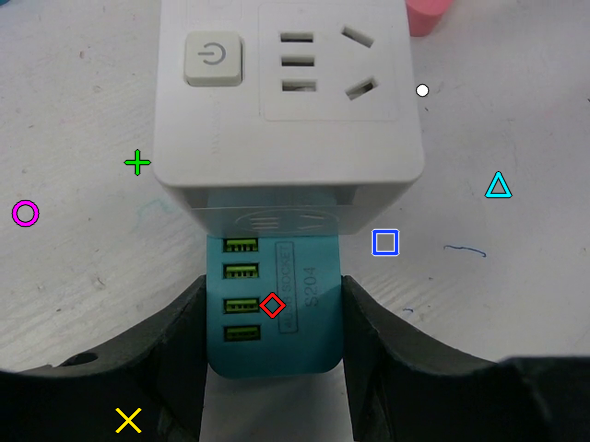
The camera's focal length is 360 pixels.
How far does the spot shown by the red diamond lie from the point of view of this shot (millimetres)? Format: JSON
{"estimate_mm": 126}
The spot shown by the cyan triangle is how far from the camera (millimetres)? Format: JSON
{"estimate_mm": 194}
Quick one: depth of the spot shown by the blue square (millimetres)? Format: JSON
{"estimate_mm": 174}
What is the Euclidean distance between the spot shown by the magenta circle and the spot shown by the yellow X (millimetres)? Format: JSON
{"estimate_mm": 121}
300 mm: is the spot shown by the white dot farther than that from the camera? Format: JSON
{"estimate": false}
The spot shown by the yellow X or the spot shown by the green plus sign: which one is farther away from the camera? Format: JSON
{"estimate": "spot shown by the green plus sign"}
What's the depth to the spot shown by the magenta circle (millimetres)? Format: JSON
{"estimate_mm": 146}
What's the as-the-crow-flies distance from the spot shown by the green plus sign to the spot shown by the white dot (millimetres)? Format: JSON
{"estimate_mm": 151}
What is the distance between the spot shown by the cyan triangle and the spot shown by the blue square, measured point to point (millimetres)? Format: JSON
{"estimate_mm": 75}
